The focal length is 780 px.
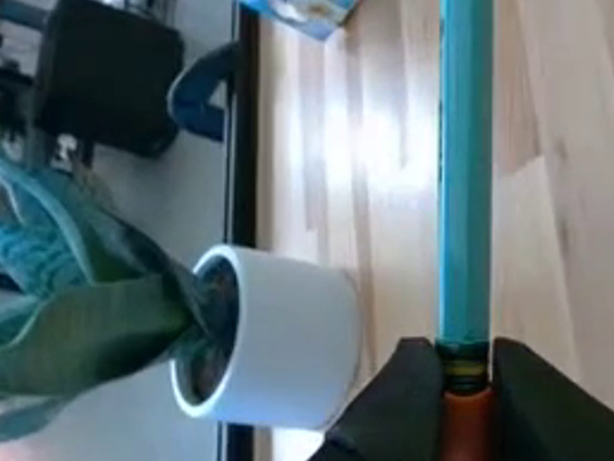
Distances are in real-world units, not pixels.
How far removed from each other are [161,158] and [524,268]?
3594 millimetres

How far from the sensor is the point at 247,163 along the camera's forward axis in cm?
61.2

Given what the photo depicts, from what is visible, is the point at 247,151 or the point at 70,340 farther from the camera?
the point at 247,151

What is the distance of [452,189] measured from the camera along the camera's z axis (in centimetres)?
9.4

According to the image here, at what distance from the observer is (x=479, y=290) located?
0.094 m

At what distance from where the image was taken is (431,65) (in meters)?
0.431

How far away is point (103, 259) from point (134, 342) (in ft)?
0.150

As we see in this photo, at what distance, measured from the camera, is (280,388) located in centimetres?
41.0

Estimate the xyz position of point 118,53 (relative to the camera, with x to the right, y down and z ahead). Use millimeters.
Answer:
(-855, -814, 3723)

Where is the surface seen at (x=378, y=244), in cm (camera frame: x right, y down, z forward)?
(4.1, 0.8, 43.5)

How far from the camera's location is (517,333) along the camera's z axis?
32.3 centimetres

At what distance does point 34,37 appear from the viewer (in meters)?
4.168

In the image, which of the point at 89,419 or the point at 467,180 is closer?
the point at 467,180

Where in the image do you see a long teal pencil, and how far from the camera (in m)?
(464, 72), 0.093 m

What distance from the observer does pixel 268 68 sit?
633 mm

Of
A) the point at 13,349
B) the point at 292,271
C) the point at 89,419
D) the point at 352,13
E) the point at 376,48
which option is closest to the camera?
the point at 13,349

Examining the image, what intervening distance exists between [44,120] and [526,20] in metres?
3.597

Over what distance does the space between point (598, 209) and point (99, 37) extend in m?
3.681
